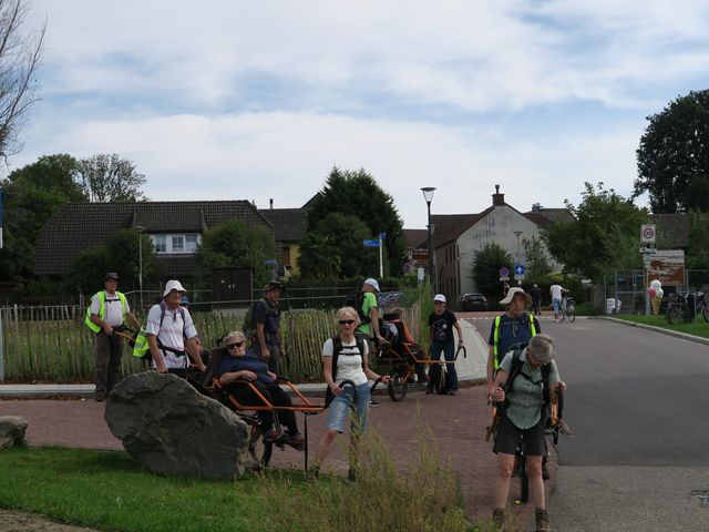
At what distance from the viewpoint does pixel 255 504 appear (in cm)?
649

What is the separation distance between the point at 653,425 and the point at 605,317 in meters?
30.0

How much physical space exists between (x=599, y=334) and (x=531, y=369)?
24.2 meters

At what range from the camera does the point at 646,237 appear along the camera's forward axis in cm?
3728

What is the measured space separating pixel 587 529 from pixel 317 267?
178 ft

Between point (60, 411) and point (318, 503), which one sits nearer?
point (318, 503)

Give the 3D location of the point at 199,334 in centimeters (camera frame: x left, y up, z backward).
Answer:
(267, -118, -1750)

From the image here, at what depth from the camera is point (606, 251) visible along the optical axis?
5547cm

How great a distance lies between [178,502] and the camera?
709cm

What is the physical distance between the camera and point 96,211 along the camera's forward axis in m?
74.2

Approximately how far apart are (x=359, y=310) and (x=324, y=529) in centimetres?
1077

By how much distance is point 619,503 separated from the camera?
7984 mm

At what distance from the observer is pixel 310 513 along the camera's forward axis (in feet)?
16.5

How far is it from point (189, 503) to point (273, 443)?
198 centimetres

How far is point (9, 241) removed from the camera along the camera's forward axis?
71.1 metres

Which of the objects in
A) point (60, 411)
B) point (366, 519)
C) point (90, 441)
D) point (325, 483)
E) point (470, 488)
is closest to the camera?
point (366, 519)

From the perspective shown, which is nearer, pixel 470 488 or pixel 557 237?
pixel 470 488

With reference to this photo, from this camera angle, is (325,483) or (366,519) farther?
(325,483)

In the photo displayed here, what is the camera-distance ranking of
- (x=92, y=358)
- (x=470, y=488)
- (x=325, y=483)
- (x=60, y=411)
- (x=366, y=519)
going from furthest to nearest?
(x=92, y=358) > (x=60, y=411) > (x=470, y=488) > (x=325, y=483) > (x=366, y=519)

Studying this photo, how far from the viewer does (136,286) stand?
196 ft

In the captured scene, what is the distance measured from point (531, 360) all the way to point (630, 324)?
29.7m

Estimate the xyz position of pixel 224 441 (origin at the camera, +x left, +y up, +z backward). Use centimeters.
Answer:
(105, -142, -819)

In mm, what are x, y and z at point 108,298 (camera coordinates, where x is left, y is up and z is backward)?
(3492, -463, -14344)
